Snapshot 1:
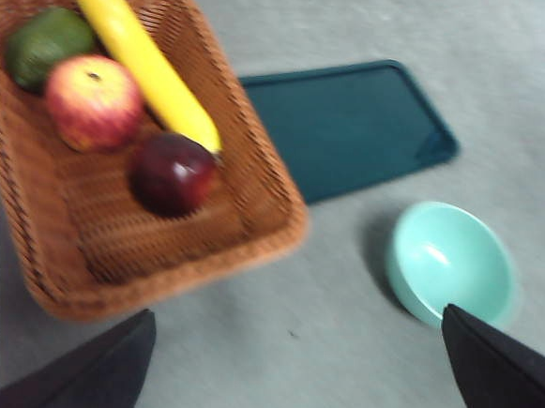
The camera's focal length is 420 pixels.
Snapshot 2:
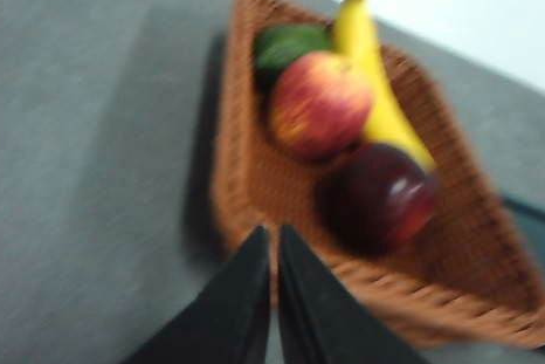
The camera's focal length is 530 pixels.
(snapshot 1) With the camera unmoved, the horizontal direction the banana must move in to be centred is right.
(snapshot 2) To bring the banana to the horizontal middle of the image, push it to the left.
